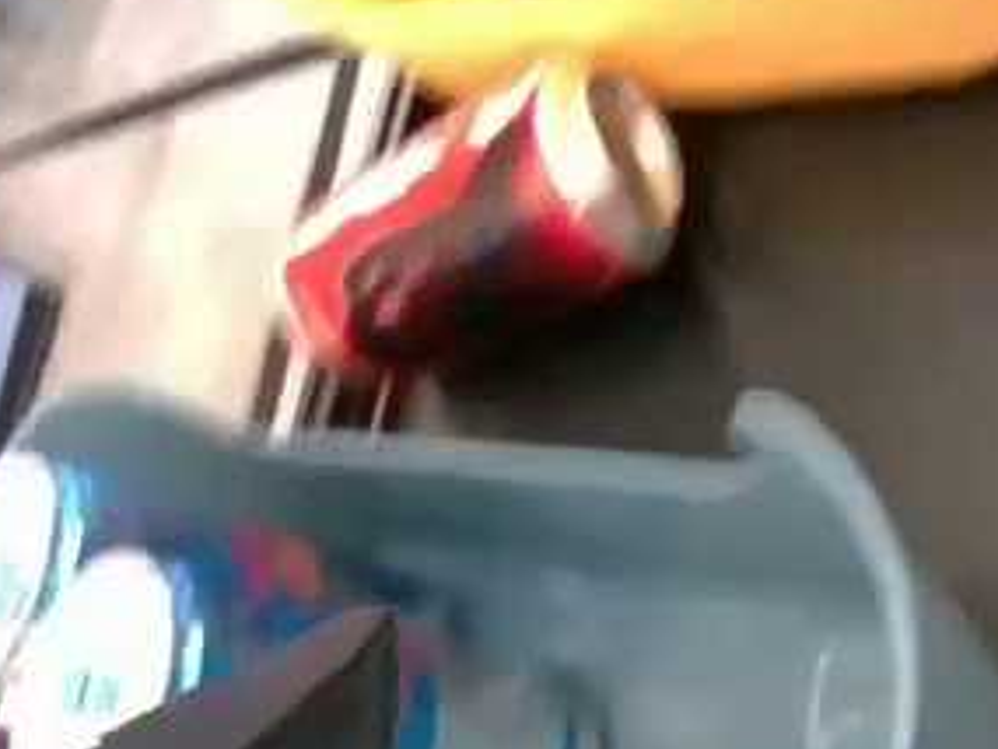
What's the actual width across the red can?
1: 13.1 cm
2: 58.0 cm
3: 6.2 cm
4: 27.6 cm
3
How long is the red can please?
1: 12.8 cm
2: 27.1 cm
1
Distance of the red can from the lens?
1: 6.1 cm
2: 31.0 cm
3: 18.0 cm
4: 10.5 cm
2
